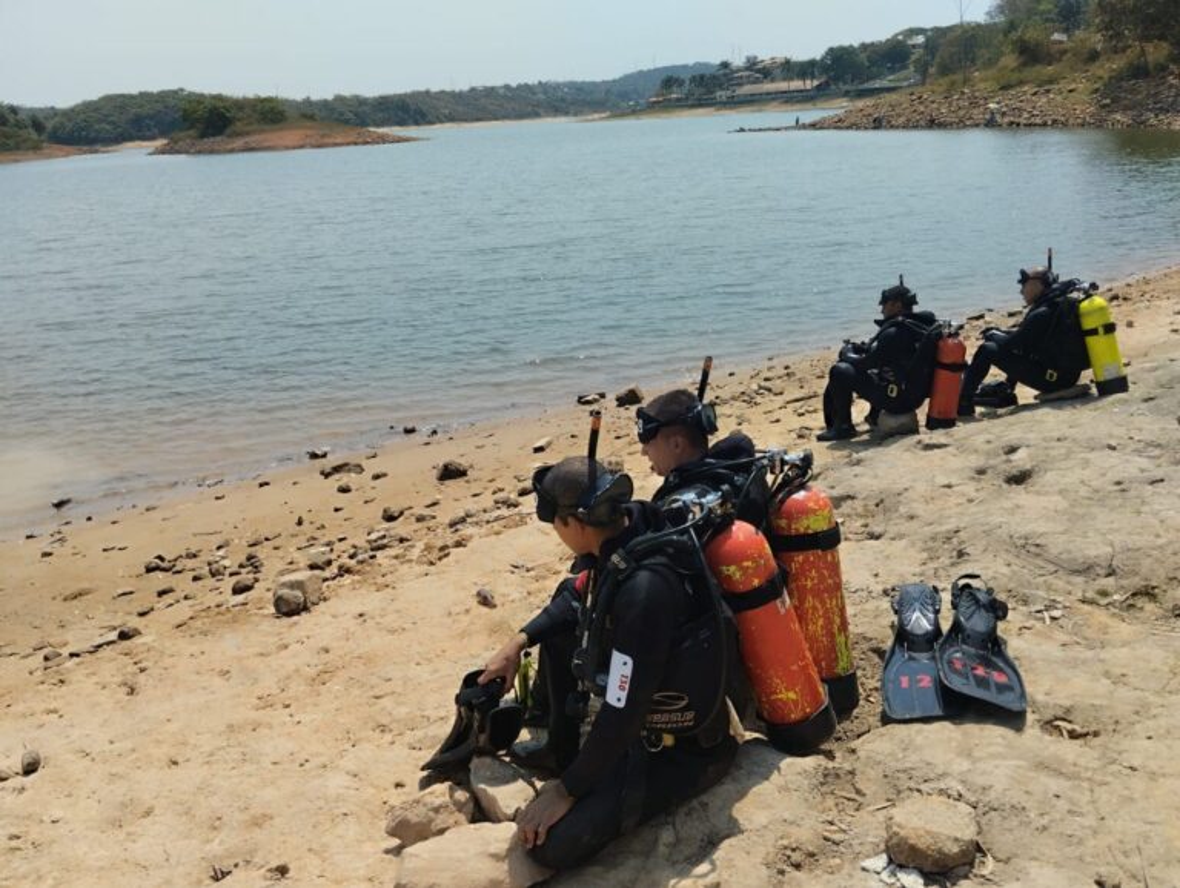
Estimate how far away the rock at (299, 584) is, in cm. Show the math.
Edge pixels: (274, 588), (323, 588)
Actual span ~ 37.8 cm
Apparent span = 323 - 274 = 49 px
Focal length ~ 1080 px
Distance = focal length * actual span / apparent span = 1080 * 37.8 / 49 = 833.1 cm
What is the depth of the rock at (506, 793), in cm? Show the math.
Edge pixels: (469, 789), (536, 789)
Actual span ~ 28.9 cm
Apparent span = 536 - 469 = 67 px
Distance = focal length * actual span / apparent span = 1080 * 28.9 / 67 = 465.9 cm
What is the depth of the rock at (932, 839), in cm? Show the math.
Edge pixels: (886, 834), (978, 834)
Actual span ~ 32.8 cm
Apparent span = 978 - 886 = 92 px
Distance = focal length * actual span / apparent span = 1080 * 32.8 / 92 = 385.0 cm
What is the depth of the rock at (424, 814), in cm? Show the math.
Edge pixels: (385, 831), (471, 796)
Actual span ~ 40.9 cm
Apparent span = sqrt((471 - 385)**2 + (831 - 796)**2) = 93 px
Distance = focal length * actual span / apparent span = 1080 * 40.9 / 93 = 475.0 cm
